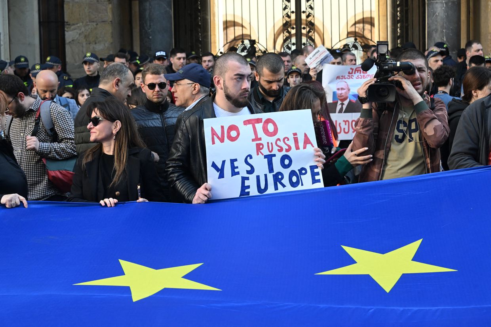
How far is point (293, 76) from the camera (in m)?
9.977
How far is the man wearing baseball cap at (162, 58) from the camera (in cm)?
1248.4
